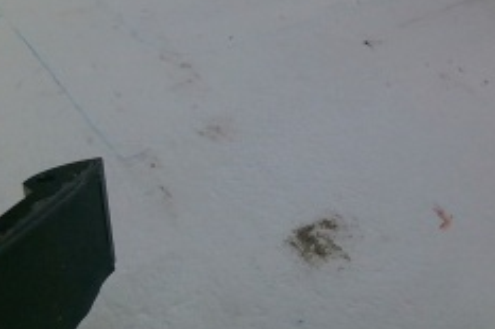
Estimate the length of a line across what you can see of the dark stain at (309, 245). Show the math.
Real span ~ 1.8 cm
Endpoints: (293, 249), (337, 239)
Span in pixels = sqrt((337 - 293)**2 + (249 - 239)**2) = 45 px
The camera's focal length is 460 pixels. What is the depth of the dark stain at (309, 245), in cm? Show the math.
Distance from the camera = focal length * real span / span in pixels = 460 * 1.8 / 45 = 18.4 cm
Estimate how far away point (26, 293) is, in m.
0.066
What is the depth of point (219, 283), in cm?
16.0
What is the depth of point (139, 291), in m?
0.154
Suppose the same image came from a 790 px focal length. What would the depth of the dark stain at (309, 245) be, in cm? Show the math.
Distance from the camera = focal length * real span / span in pixels = 790 * 1.8 / 45 = 31.6 cm
